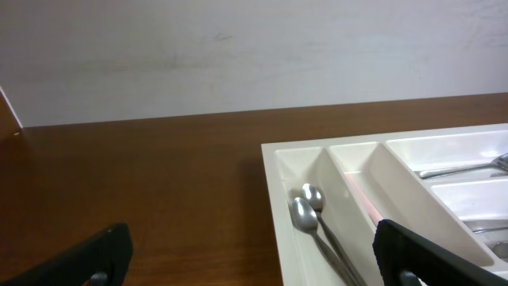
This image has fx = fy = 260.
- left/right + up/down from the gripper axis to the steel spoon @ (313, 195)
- The in-plane displacement from the gripper axis to the steel spoon @ (313, 195) amounts to 2.9 inches to the right and 5.0 inches down.
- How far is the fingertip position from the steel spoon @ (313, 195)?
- The fingertips are 9.5 inches from the steel spoon @ (313, 195).
